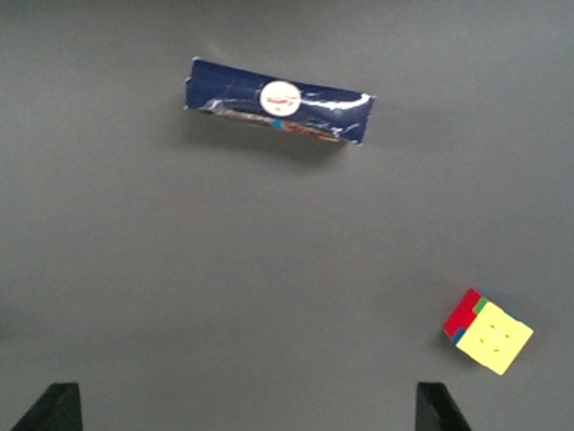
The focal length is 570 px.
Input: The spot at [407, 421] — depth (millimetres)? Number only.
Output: 642
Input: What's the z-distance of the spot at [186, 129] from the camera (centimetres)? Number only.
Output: 59.9
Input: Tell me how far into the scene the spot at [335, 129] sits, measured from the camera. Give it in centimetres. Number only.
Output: 47.8
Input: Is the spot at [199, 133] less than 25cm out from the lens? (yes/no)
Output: No
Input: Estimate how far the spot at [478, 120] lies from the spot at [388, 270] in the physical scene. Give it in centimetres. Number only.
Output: 18.7
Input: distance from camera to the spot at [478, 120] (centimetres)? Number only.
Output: 60.1
